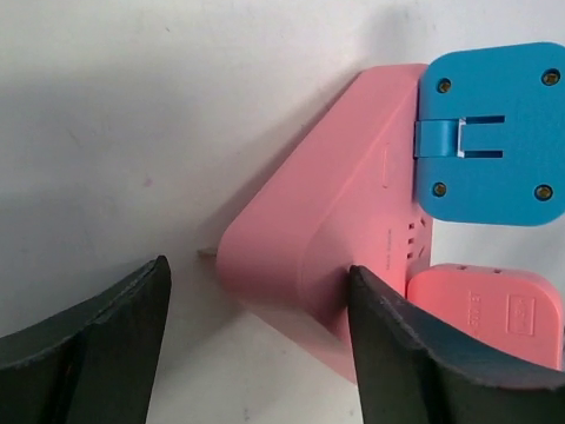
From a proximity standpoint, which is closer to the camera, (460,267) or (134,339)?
(134,339)

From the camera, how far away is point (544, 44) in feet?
0.530

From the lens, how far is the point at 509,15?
1.060 ft

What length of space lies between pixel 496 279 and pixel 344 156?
0.252ft

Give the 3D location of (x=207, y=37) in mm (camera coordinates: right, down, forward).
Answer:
(-26, -60, 157)

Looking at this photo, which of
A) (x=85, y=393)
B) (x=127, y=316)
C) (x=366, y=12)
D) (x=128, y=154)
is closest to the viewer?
(x=85, y=393)

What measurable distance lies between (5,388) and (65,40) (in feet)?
0.328

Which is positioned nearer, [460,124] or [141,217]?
[141,217]

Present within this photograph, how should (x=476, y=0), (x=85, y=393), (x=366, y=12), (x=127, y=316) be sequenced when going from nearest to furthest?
1. (x=85, y=393)
2. (x=127, y=316)
3. (x=366, y=12)
4. (x=476, y=0)

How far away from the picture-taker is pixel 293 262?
0.127 m

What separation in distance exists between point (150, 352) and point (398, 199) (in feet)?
0.342

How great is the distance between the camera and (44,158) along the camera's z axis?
4.93 inches

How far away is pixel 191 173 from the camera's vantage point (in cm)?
15.8

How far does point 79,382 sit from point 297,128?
134mm

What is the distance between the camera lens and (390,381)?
0.095 metres

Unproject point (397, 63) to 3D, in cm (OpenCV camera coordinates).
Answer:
(5.8, -7.5, 23.4)

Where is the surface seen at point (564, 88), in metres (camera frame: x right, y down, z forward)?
(0.099, -0.043, 0.162)

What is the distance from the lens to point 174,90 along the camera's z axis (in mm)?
151

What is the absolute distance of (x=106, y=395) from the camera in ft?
0.311

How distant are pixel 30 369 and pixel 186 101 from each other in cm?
10.7

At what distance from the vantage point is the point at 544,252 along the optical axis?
0.427 metres

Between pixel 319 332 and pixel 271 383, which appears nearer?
pixel 319 332
